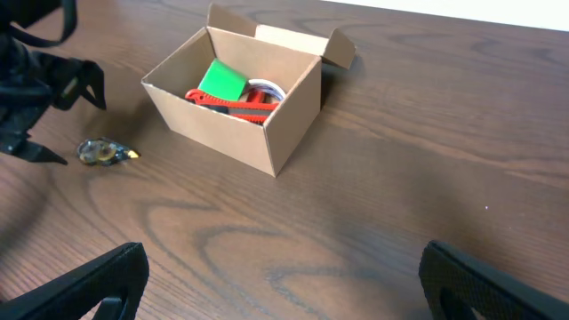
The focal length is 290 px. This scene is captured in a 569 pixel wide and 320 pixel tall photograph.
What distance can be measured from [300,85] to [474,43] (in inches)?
14.80

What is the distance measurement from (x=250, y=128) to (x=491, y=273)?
26.8 centimetres

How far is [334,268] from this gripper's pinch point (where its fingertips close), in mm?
233

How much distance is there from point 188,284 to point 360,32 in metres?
0.517

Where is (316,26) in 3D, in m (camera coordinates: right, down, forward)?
(0.069, -0.268, 0.580)

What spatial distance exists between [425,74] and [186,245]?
1.445 feet

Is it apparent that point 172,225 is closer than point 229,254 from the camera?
No

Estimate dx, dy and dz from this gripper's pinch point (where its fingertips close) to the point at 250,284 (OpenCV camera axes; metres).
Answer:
(-0.033, 0.098, 0.210)

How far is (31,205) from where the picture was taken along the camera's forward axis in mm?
391

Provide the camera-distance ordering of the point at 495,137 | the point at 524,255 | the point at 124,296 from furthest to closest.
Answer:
the point at 495,137 → the point at 524,255 → the point at 124,296

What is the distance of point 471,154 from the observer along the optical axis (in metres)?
0.370

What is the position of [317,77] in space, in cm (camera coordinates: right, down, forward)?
(4.8, -10.7, 38.1)

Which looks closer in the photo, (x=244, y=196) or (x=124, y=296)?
(x=124, y=296)

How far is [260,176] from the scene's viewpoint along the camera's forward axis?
1.256 feet

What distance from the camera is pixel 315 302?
28.8 cm

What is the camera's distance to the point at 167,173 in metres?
0.400

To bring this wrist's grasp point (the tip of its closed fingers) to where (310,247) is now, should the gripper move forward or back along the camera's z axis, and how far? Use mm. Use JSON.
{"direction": "forward", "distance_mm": 226}

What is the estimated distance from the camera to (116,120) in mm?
475

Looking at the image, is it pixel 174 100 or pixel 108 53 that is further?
pixel 108 53

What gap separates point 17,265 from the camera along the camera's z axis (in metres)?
0.343

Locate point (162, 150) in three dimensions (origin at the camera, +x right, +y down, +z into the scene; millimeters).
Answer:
(-177, -12, 426)

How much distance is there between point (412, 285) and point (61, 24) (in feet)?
2.969

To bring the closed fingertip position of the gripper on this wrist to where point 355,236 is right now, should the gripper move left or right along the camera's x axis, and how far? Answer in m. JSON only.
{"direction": "right", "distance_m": 0.082}

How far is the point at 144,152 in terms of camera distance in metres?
0.428

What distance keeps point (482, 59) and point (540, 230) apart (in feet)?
0.987

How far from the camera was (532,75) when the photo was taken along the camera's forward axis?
0.442 metres

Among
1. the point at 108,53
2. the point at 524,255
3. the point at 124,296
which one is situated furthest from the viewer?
the point at 108,53
